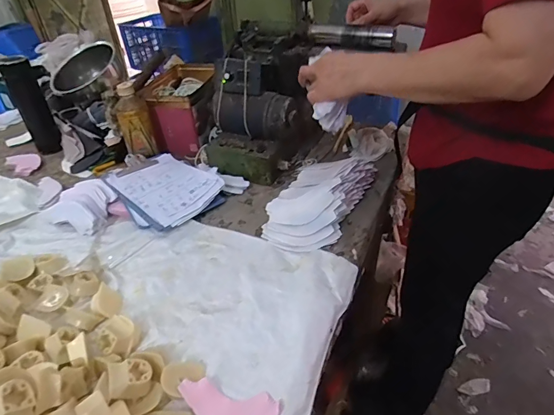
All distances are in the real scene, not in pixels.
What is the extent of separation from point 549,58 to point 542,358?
3.699 feet

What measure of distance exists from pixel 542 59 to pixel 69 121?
99.8 centimetres

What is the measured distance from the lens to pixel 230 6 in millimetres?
2548

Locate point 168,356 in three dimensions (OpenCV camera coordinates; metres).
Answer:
(-0.139, 0.189, 0.479)

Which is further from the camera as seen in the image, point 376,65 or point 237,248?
point 237,248

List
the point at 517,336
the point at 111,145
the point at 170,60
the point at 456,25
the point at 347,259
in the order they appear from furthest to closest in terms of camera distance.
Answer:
the point at 170,60 > the point at 517,336 > the point at 111,145 > the point at 347,259 > the point at 456,25

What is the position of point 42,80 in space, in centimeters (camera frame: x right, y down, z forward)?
(-64.5, -35.0, 103.8)

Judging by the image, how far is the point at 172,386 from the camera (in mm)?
428

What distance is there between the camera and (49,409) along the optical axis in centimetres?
38.2

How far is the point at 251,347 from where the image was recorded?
48.6 cm

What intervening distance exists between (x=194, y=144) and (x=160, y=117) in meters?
0.094

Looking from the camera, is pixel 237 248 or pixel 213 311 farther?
pixel 237 248

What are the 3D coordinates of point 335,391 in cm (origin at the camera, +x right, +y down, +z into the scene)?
(15.3, 48.0, 98.2)

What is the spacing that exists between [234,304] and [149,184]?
33.8 centimetres

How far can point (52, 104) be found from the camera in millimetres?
1008

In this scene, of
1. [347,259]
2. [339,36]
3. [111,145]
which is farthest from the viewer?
[111,145]

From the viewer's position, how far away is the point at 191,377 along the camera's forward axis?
0.450 metres

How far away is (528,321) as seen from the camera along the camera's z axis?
1.289 meters

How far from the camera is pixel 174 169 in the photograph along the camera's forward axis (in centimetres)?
79.0

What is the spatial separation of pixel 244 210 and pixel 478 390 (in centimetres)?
91.6

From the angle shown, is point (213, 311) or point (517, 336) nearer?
point (213, 311)

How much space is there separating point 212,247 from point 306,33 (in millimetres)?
468

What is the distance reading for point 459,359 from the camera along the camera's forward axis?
118.0 centimetres
